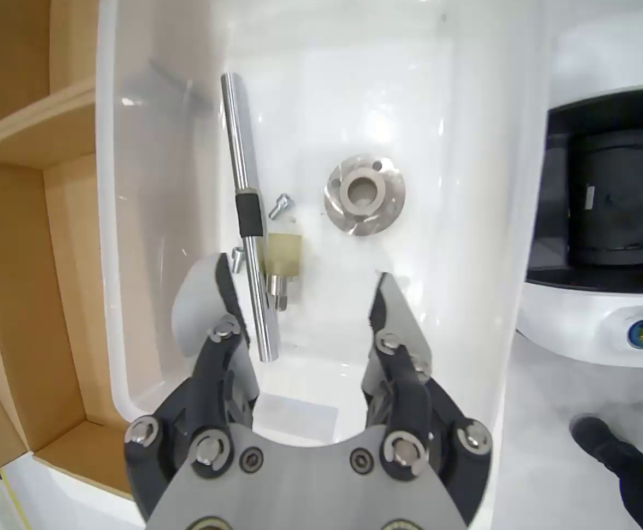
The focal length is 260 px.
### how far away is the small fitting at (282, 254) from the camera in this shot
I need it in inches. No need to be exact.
I'd say 8 inches.

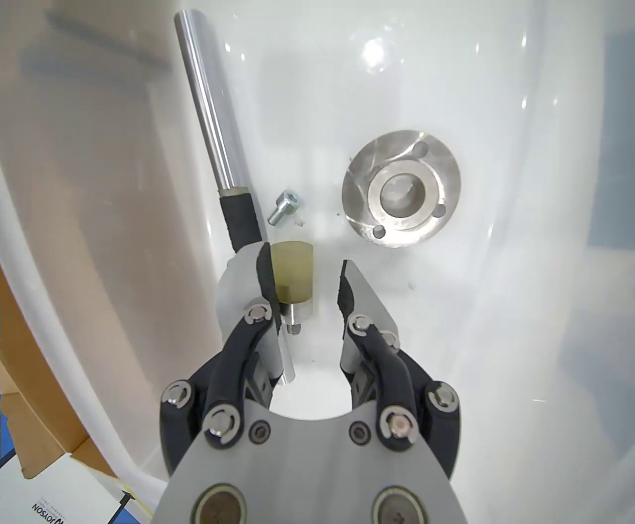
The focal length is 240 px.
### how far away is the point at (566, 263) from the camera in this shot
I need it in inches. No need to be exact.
I'd say 4 inches.

